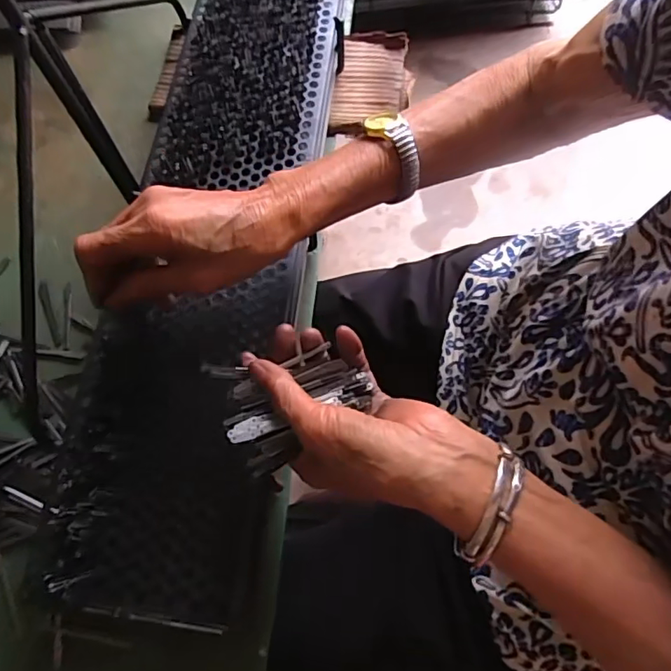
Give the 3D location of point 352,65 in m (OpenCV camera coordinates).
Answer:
(0.018, -0.297, 0.577)

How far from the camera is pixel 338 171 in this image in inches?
13.70

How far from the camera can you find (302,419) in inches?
11.56

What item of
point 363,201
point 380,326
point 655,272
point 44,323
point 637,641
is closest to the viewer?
point 637,641

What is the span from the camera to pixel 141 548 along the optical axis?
345mm

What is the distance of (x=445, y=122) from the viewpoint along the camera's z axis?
36.8 cm

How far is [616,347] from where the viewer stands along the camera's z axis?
291 millimetres

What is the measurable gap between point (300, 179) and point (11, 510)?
0.332m

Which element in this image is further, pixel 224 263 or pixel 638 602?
pixel 224 263

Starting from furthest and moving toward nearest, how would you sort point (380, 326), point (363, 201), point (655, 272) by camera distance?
point (380, 326) > point (363, 201) > point (655, 272)

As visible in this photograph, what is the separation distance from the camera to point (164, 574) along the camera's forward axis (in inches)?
13.43

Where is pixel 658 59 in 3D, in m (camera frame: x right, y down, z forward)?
(0.165, -0.141, 0.276)

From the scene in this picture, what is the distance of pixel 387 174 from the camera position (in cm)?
36.2

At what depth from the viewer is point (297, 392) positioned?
1.010 feet

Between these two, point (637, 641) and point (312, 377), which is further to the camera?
point (312, 377)

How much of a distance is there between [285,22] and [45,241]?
1.019ft

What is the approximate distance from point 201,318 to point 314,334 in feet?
0.344

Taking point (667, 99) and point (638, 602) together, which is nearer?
point (638, 602)

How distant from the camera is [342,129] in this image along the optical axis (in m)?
0.545

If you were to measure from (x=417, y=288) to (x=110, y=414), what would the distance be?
305 mm

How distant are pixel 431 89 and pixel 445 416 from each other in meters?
1.283

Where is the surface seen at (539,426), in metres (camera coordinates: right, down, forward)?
(0.138, 0.061, 0.373)

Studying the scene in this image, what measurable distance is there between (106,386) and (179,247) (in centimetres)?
12.8
